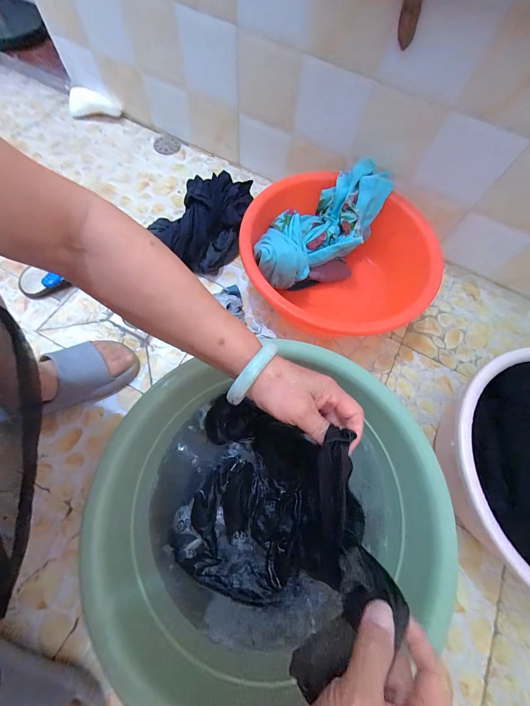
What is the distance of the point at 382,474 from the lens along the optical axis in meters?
0.45

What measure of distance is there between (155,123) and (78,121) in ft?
0.71

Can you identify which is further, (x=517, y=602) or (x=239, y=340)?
(x=517, y=602)

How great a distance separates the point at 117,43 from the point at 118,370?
70.0cm

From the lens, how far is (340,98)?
0.67 meters

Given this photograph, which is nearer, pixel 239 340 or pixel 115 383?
pixel 239 340

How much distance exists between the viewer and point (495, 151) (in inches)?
23.14

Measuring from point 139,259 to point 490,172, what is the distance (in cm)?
78.9

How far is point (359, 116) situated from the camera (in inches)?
29.49

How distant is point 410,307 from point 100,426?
1.990ft

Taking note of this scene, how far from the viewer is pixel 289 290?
66.2 cm

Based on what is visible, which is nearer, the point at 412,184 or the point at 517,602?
the point at 517,602

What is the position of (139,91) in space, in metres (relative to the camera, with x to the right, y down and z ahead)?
(-0.303, -0.628, 0.680)

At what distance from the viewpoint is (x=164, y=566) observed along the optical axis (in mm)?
392

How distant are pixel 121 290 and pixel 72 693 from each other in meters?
0.54

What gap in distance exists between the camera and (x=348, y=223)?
0.61 m

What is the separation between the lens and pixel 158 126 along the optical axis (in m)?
0.74

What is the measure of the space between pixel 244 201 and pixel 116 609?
718 millimetres

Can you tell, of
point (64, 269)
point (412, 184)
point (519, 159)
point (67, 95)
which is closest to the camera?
point (64, 269)

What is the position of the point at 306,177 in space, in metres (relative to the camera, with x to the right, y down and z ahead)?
(0.090, -0.382, 0.616)

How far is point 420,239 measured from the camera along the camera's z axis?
0.57 meters

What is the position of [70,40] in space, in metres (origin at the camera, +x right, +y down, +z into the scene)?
(-0.425, -0.685, 0.619)

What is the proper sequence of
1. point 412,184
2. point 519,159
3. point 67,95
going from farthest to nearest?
point 67,95 > point 412,184 > point 519,159
